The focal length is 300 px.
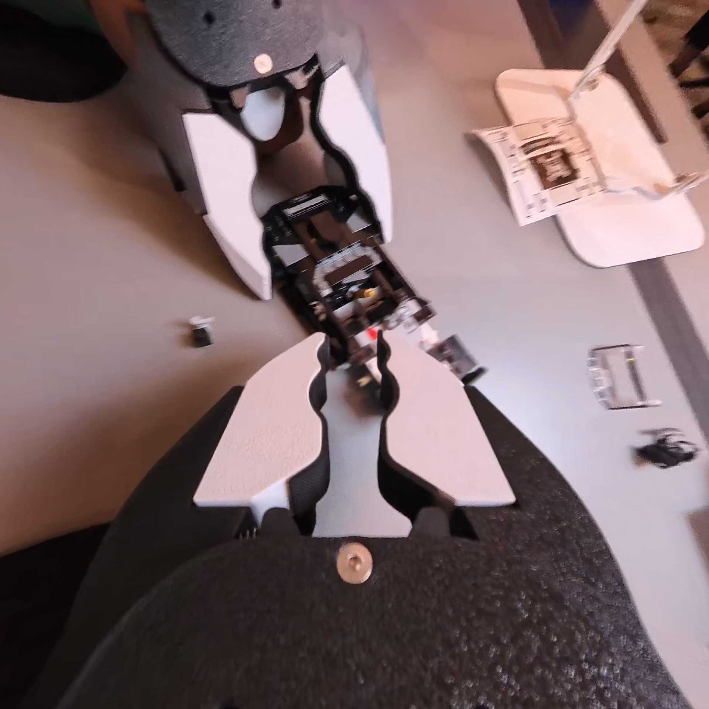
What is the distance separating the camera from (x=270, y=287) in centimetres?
18.2

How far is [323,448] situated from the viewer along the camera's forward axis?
0.075 metres

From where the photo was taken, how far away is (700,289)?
283 millimetres

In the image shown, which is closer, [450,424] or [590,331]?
[450,424]

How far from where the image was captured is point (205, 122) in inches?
5.34

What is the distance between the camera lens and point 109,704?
37 mm

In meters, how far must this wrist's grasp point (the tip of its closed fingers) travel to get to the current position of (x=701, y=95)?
2.906

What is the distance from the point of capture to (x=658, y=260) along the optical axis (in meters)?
0.281

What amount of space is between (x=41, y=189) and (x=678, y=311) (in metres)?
0.499

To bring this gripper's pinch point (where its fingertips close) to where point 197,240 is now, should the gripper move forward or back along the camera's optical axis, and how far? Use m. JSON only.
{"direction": "forward", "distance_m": 0.052}

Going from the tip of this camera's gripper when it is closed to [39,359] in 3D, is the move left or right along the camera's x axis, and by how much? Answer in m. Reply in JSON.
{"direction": "left", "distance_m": 0.171}

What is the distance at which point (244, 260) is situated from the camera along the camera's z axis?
167 millimetres

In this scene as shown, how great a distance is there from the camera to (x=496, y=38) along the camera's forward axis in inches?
12.62

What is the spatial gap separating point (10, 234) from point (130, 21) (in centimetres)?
14.2

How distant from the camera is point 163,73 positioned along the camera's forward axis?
12.4cm

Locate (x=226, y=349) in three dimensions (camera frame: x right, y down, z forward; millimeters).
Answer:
(-79, -3, 183)

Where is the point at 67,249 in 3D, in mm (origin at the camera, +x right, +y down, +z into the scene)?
(-173, -63, 179)

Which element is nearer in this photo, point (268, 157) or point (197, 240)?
point (197, 240)

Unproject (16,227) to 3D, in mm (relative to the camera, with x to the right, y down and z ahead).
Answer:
(-200, -75, 176)

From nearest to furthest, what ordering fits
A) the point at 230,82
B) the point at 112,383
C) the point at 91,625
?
the point at 91,625
the point at 230,82
the point at 112,383

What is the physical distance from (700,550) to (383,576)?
309 millimetres

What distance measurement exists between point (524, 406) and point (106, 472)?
0.850 ft

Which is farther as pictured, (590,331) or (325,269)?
(590,331)

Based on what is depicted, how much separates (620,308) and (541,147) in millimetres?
159

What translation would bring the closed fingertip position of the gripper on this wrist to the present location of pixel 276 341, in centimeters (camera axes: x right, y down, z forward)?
(-4.9, 0.0, 4.6)

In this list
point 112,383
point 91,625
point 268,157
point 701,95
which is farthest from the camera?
point 701,95

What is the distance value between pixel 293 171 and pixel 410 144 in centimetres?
10.9
